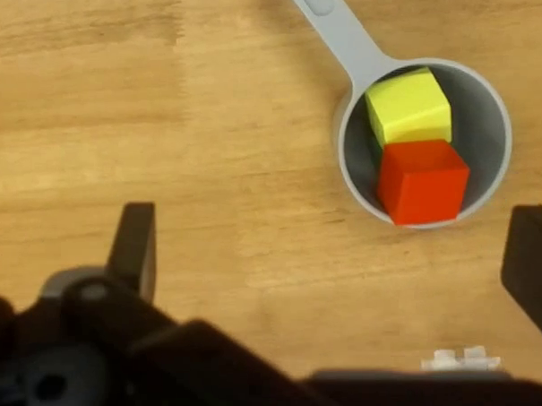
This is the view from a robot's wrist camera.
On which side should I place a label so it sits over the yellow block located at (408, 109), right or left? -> right
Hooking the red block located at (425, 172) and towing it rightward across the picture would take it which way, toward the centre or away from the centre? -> away from the centre
